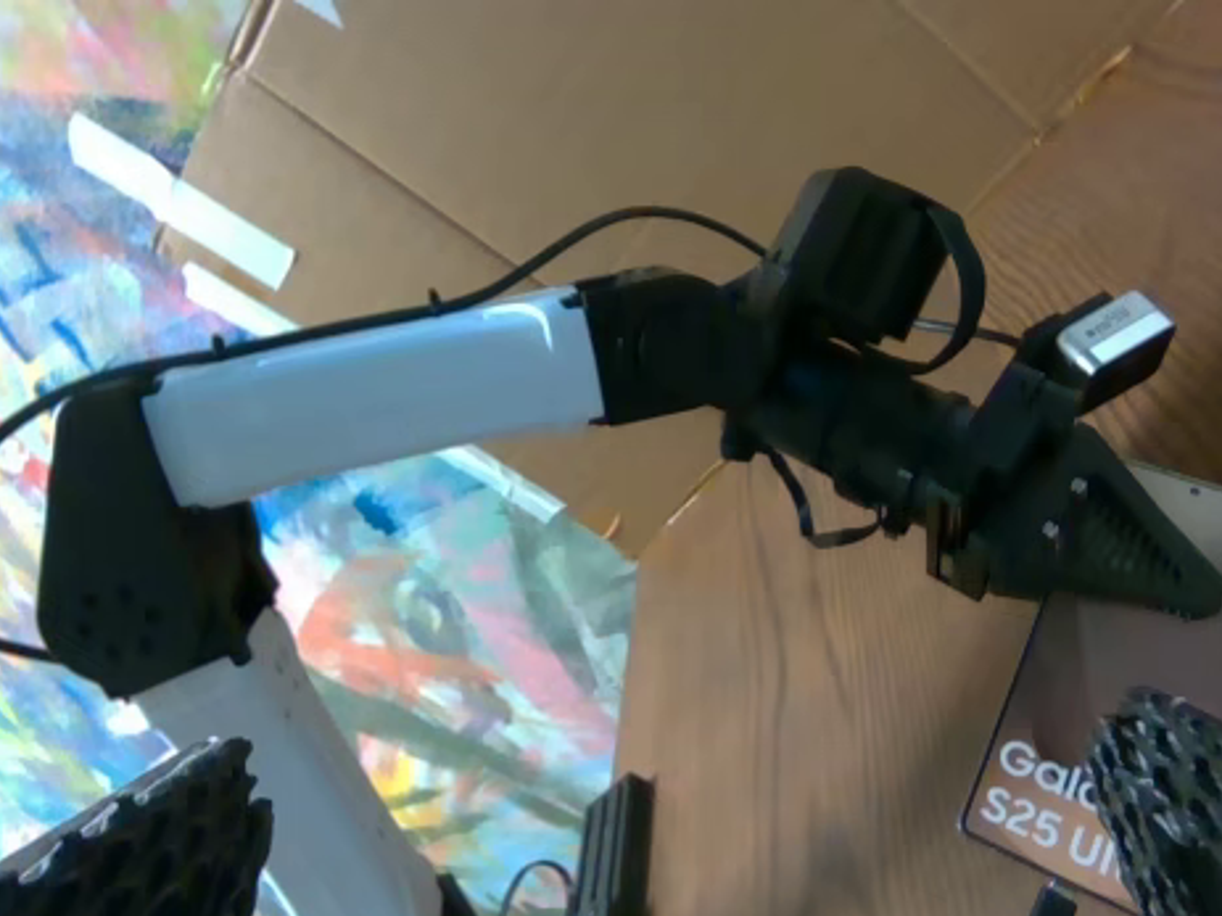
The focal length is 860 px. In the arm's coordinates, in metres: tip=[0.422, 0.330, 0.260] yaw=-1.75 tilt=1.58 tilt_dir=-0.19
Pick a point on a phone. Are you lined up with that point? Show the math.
Phone: at (1107, 648)
Where the gripper would land, going straight down: below the picture
Gap right in the picture ≈ 0.021 m
Gap up in the picture ≈ 0.199 m
Picture right, in the arm's axes = (cos(yaw), sin(yaw)) = (cos(-1.75), sin(-1.75)) = (-0.178, -0.984)
Picture up, in the arm's axes = (-sin(yaw), cos(yaw)) = (0.984, -0.178)
Move = gap right · picture right + gap up · picture up = 0.021 · (-0.178, -0.984) + 0.199 · (0.984, -0.178) = (0.192, -0.056) m
Target = tip + move = (0.422, 0.330) + (0.192, -0.056) = (0.614, 0.274) m
Distance to move = √(0.192² + (-0.056)²) = 0.200 m
Lined up (within 0.02 m)? 0.200 ≥ 0.02, so no
